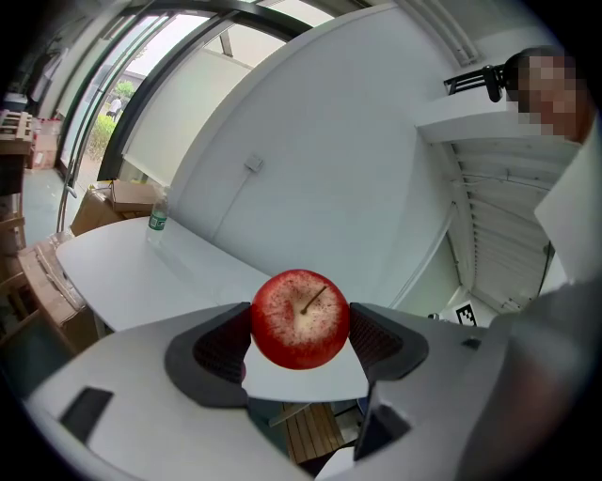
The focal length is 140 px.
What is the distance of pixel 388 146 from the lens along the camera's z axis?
32.85 inches

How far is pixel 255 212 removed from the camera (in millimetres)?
770

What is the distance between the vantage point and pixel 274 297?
0.085m

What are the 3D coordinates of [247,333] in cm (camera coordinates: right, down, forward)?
(-3.4, 6.1, 7.7)

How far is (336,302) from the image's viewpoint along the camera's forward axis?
8.8 cm

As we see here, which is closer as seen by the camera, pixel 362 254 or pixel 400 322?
pixel 400 322

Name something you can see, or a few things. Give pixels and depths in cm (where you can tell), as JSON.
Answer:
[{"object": "red apple", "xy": [301, 320], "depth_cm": 7.9}, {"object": "bottle", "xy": [158, 219]}]

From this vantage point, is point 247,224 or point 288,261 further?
point 288,261

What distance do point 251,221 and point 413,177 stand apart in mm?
1326

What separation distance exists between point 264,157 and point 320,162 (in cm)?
31.7

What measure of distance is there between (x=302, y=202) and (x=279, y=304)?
2.557 feet

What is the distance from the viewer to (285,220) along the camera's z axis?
82.7 cm

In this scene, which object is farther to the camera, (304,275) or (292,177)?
(292,177)

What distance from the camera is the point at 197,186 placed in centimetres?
63.7

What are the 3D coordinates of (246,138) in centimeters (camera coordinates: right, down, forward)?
(-28.8, -52.9, 63.0)

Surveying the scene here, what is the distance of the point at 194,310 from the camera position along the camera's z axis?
0.322m

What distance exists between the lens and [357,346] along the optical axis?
7.1cm

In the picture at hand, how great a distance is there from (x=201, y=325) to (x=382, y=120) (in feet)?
4.256
